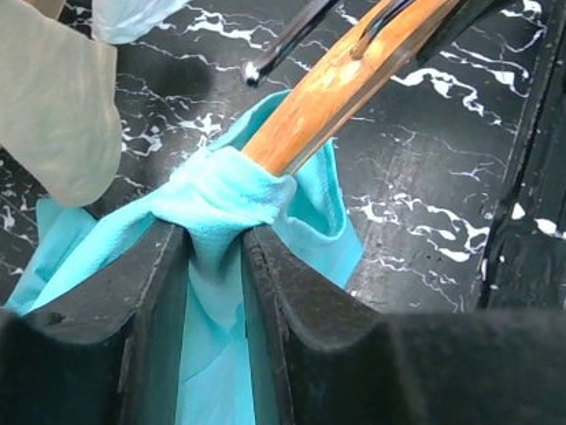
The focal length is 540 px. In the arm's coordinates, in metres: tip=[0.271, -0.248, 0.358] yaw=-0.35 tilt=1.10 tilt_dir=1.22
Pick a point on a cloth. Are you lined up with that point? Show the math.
Cloth: pixel (218, 193)
Going straight down, the gripper lands at: (212, 221)
Error right in the picture ≈ 0.002 m
Error up in the picture ≈ 0.004 m
Picture right, in the arm's axes = (cos(yaw), sin(yaw)) = (cos(-0.35), sin(-0.35)) = (0.939, -0.343)
Picture up, in the arm's axes = (-sin(yaw), cos(yaw)) = (0.343, 0.939)
Move = error right × picture right + error up × picture up = 0.002 × (0.939, -0.343) + 0.004 × (0.343, 0.939) = (0.003, 0.003) m
Goal = tip + move = (0.271, -0.248) + (0.003, 0.003) = (0.274, -0.245) m
Distance to move = √(0.003² + 0.003²) = 0.004 m
Lined up (within 0.02 m)? 0.004 < 0.02, so yes
